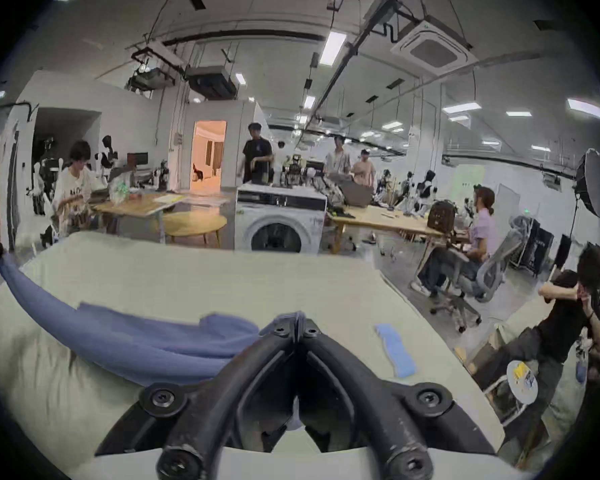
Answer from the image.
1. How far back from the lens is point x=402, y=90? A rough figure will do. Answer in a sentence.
The camera sees point x=402, y=90 at a depth of 203 in.
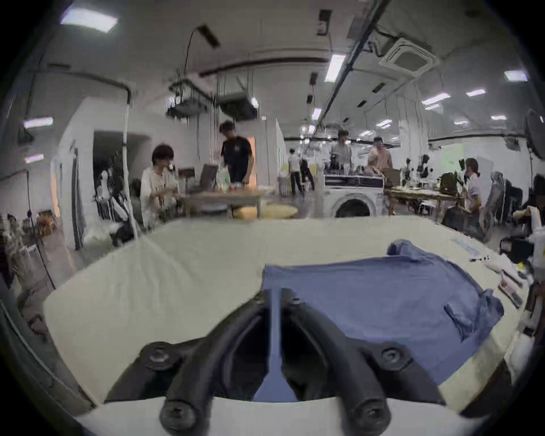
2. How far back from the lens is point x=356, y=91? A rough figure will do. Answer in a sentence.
The camera sees point x=356, y=91 at a depth of 217 in.
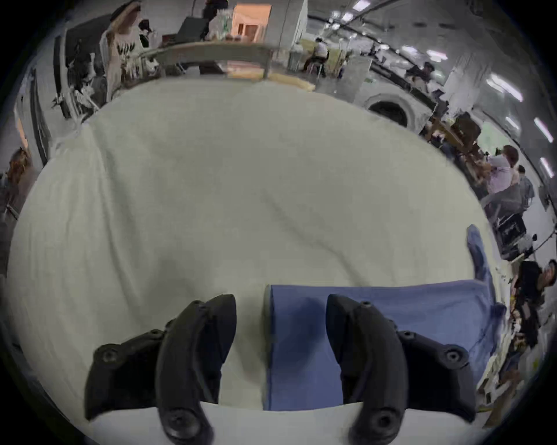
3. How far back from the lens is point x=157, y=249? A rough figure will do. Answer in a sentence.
The camera sees point x=157, y=249 at a depth of 5 in.
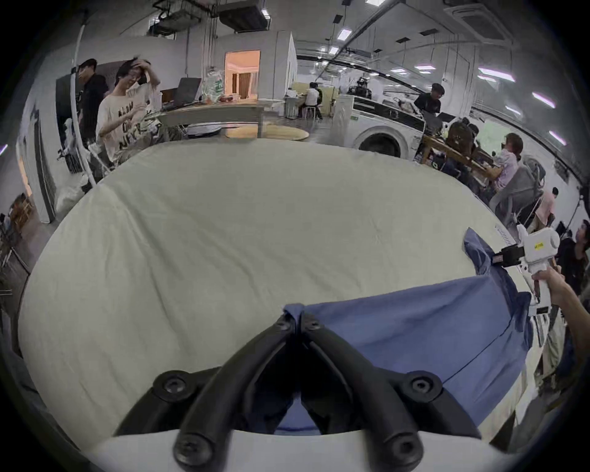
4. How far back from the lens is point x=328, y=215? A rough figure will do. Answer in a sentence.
The camera sees point x=328, y=215 at a depth of 13 in.
